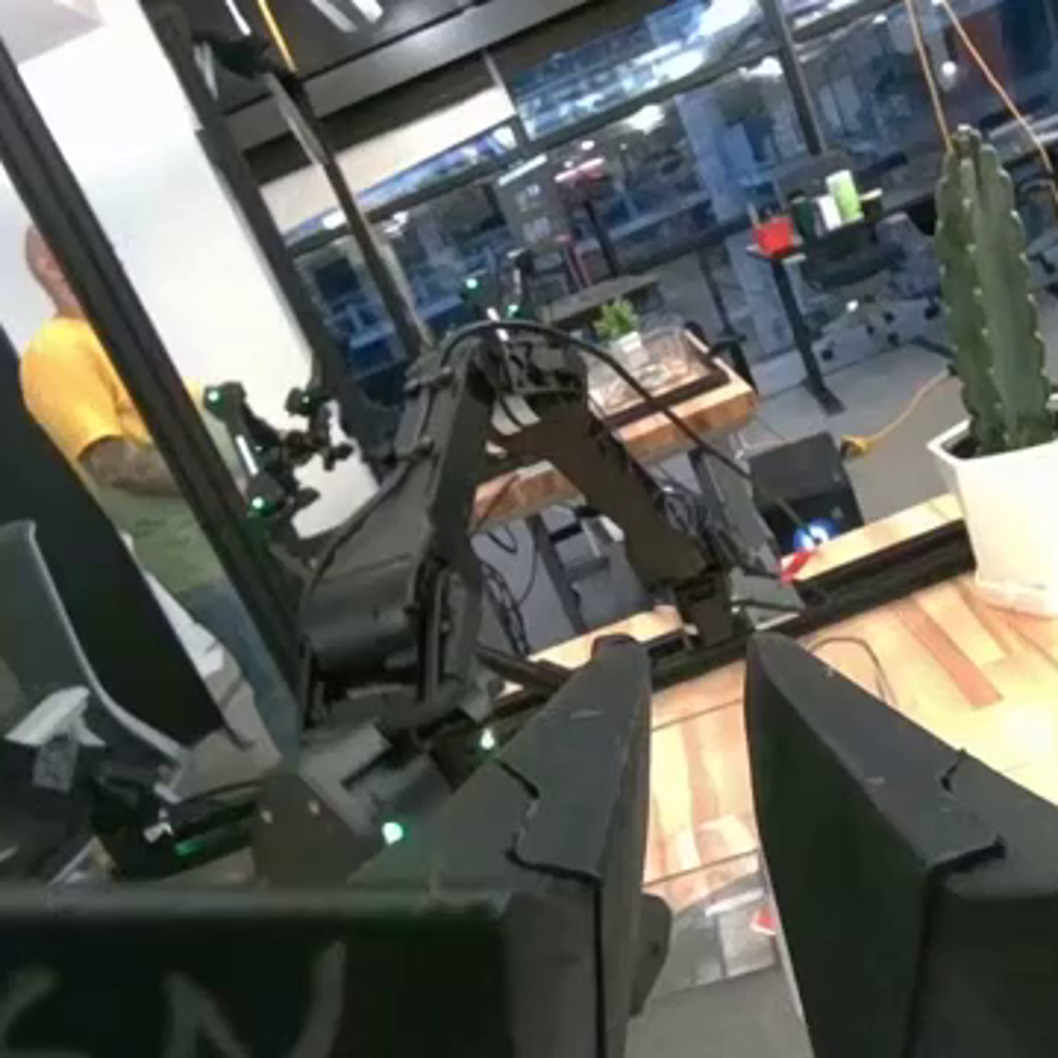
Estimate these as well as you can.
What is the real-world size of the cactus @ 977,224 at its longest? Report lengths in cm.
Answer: 23.5
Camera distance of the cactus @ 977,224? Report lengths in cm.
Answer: 67.8
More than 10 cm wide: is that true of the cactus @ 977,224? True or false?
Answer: false
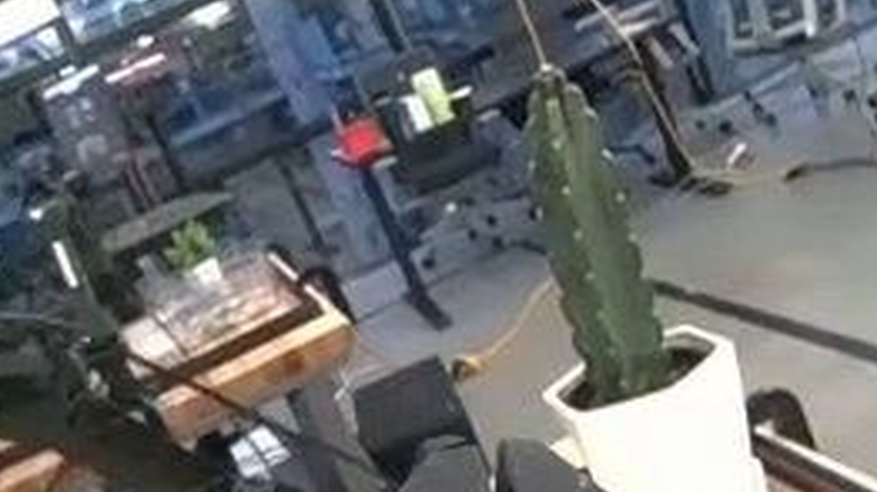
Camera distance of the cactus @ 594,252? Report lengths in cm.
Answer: 75.6
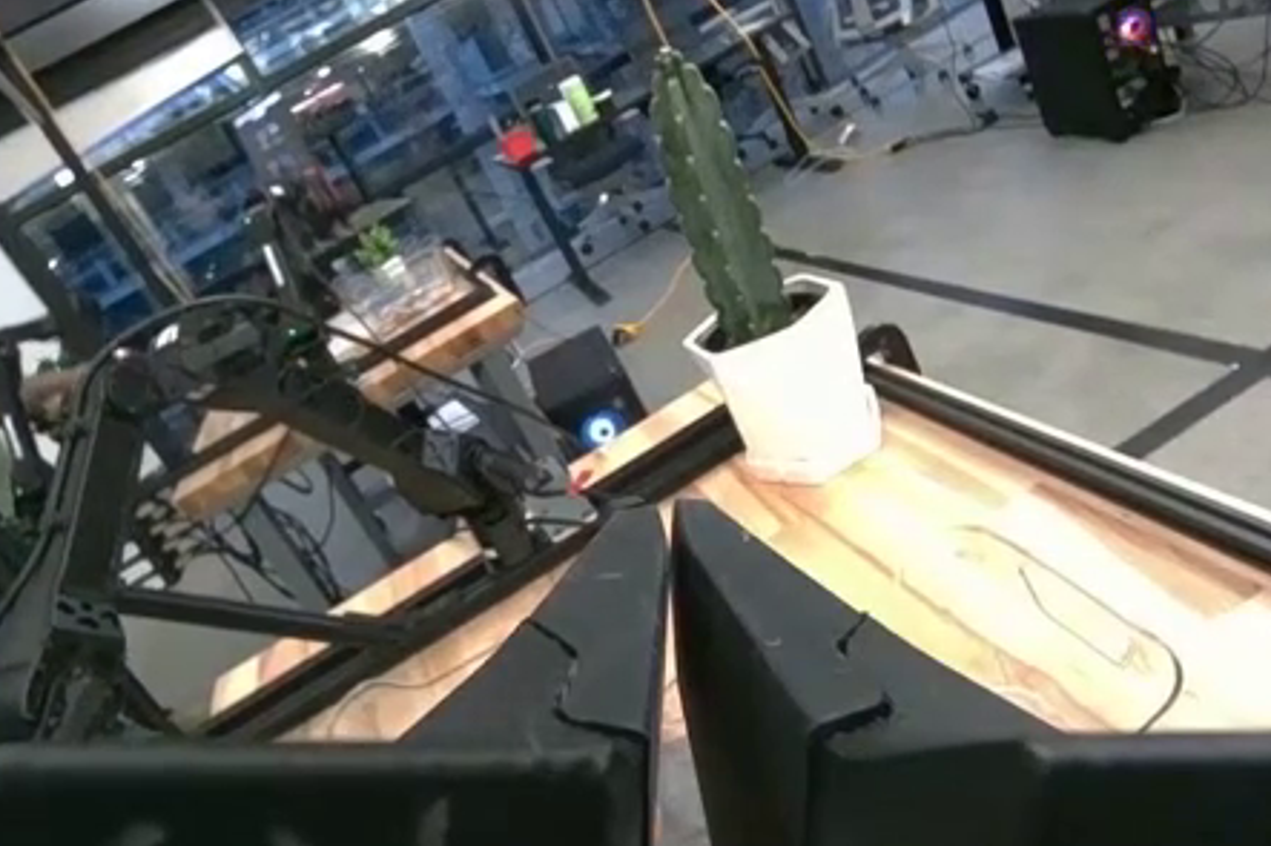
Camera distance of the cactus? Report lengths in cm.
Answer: 73.1
